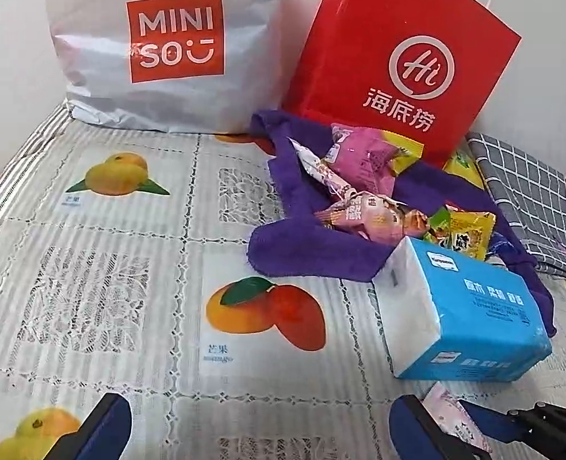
[request] Give a pixel on a red paper bag, and its distance along the optical axis in mm.
[reply] (398, 56), 356 mm
[request] Give an estimate of the distance between the surface at (392, 98) and the surface at (491, 236). Give it in mm. A rough figure will do.
[reply] 196
[request] Give a pixel on a purple cloth, and its distance along the optical axis in mm.
[reply] (313, 253), 254 mm
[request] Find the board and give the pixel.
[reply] Not in frame
[request] Check whether the camera can see a fruit-print tablecloth.
[reply] Yes
[request] Where in the image do you see a tissue pack, and how far from the camera (in mm)?
[reply] (467, 316), 206 mm
[request] the surface at (557, 349) vs the surface at (534, 151), which is further away
[reply] surface at (534, 151)
